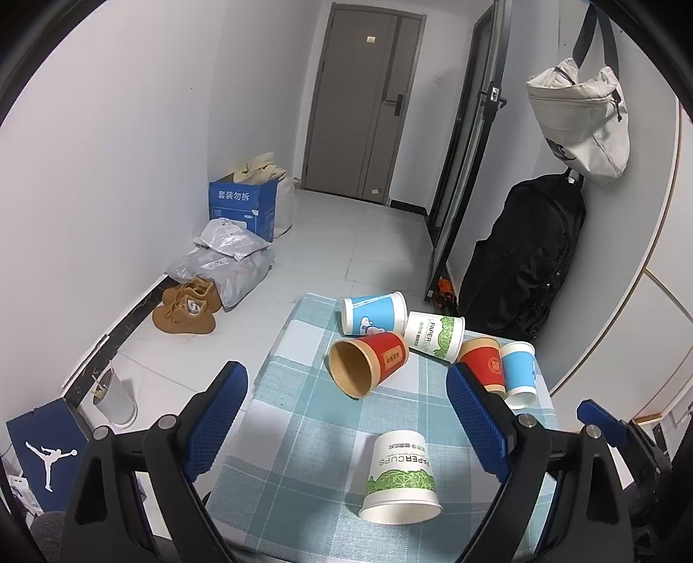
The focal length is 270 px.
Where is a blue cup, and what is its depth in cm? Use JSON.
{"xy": [376, 313], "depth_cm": 35.3}
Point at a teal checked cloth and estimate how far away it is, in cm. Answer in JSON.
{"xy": [289, 489], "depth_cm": 19.5}
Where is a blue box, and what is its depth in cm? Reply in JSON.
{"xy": [249, 204], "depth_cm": 111.0}
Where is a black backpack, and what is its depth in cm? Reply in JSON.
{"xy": [516, 274], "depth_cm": 47.5}
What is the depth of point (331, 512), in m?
0.183
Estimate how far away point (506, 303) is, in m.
0.508
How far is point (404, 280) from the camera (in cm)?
135.6
